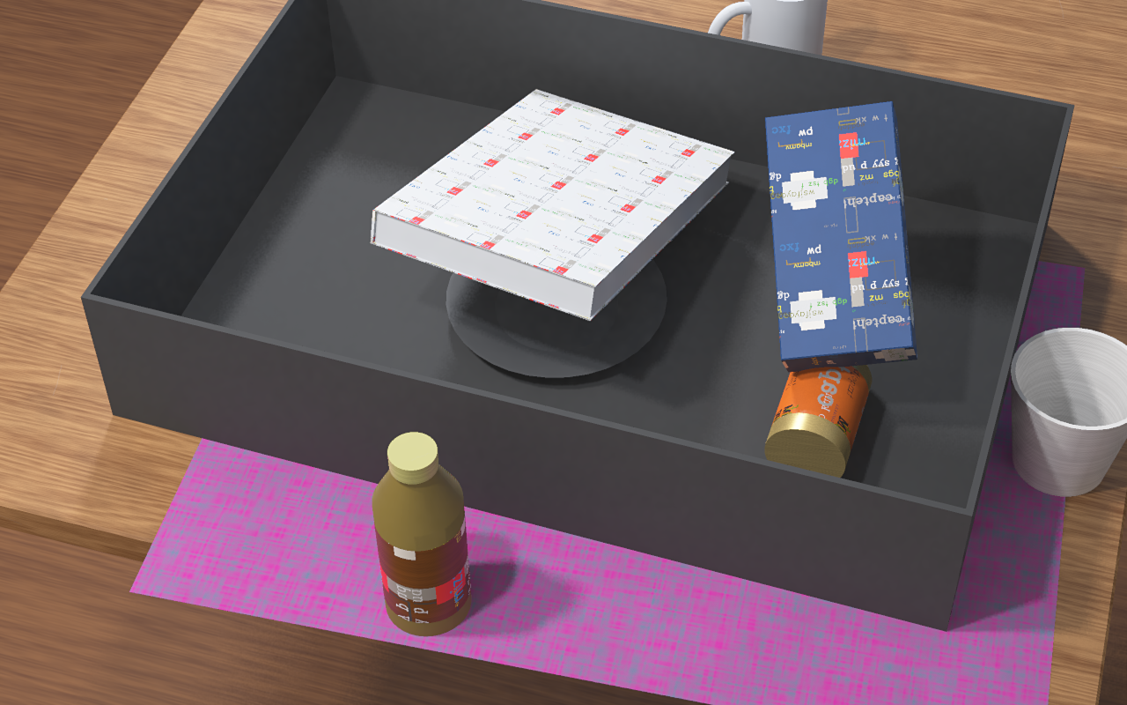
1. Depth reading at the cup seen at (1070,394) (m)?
1.38
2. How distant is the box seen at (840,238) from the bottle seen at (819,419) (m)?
0.12
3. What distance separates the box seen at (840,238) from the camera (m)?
1.35
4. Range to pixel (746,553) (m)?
1.29
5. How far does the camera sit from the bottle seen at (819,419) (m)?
1.33
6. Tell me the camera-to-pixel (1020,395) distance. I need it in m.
1.30
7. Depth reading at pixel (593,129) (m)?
1.51
